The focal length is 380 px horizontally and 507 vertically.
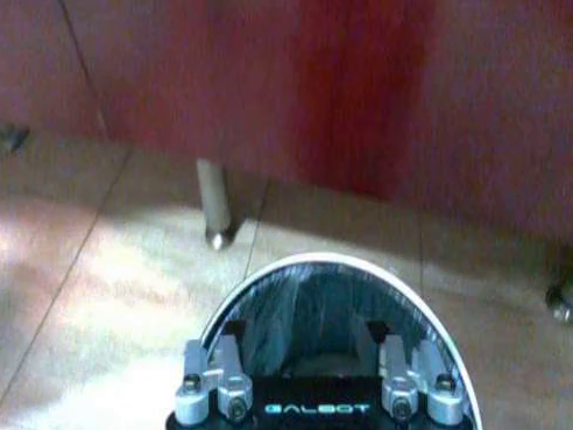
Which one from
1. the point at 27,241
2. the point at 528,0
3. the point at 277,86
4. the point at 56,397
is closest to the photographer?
the point at 528,0

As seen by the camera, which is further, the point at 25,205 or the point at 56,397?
the point at 25,205

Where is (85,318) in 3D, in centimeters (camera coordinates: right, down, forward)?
(-33.3, 12.9, 62.6)

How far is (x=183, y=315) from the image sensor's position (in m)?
0.63

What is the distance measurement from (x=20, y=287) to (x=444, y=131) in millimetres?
696

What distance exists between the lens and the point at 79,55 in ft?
1.54

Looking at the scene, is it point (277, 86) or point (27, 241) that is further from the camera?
point (27, 241)

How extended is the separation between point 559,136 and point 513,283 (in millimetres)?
340

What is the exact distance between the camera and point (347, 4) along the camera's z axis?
362mm

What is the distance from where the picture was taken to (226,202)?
663 millimetres

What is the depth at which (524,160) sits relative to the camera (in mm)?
417

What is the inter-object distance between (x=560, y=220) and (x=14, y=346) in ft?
2.59

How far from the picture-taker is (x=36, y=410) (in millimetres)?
553

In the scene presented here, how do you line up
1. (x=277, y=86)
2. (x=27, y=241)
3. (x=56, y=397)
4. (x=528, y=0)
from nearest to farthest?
(x=528, y=0)
(x=277, y=86)
(x=56, y=397)
(x=27, y=241)

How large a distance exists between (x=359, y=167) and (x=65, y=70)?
391 millimetres

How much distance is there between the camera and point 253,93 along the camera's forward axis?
1.468 ft

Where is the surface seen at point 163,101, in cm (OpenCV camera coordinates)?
(-15.7, -10.8, 48.3)

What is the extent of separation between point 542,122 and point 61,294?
2.364 ft

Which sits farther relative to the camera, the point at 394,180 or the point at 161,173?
the point at 161,173

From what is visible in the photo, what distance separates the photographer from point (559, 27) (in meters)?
0.33

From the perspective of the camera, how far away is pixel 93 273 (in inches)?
26.34

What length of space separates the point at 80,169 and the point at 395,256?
0.65 metres

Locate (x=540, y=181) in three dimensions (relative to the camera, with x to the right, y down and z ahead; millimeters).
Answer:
(289, -29, 428)
